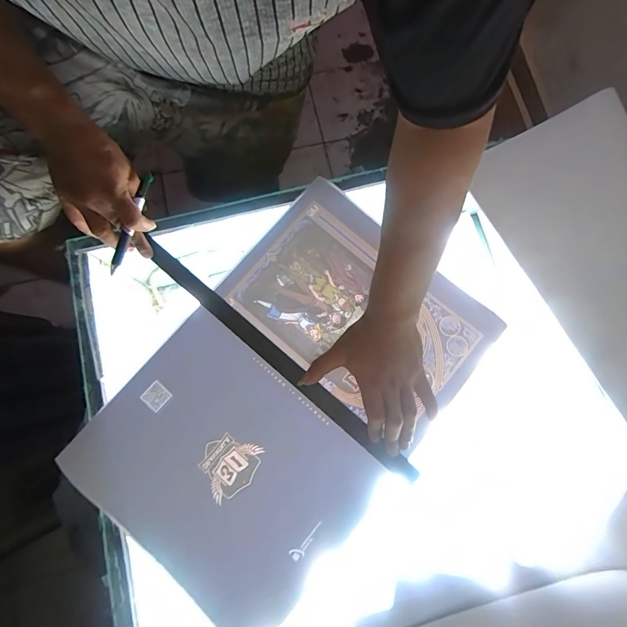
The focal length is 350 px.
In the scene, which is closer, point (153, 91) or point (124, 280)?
point (153, 91)

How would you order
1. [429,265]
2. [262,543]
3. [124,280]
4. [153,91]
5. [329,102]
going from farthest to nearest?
[329,102] → [124,280] → [153,91] → [262,543] → [429,265]

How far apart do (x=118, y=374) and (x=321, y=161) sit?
100.8 centimetres

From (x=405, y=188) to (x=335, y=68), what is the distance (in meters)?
1.310

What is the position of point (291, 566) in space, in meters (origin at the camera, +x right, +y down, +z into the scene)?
(-0.024, 0.282, 0.392)

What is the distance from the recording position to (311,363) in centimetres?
44.0

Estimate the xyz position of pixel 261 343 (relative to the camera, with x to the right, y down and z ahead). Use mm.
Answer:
(-66, 37, 445)

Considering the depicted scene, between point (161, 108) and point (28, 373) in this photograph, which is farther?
point (28, 373)

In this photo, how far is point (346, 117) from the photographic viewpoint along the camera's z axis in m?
1.324

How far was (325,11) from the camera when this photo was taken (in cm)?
25.2

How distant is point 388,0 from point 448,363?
36.0 cm

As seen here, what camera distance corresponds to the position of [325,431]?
1.458 ft

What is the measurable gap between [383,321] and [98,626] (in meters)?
1.391

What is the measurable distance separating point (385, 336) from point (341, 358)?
0.196ft

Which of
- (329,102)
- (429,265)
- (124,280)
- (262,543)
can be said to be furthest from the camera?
(329,102)

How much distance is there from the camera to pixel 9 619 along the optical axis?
0.957 metres

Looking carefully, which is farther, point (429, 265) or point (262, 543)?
point (262, 543)

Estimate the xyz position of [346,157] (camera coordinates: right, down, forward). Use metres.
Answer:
(0.120, -0.576, 1.297)

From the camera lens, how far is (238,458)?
419mm

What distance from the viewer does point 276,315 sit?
0.452 meters

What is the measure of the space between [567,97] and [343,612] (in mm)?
905

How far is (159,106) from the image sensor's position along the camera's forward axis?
0.474 meters

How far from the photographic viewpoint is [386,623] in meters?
0.393
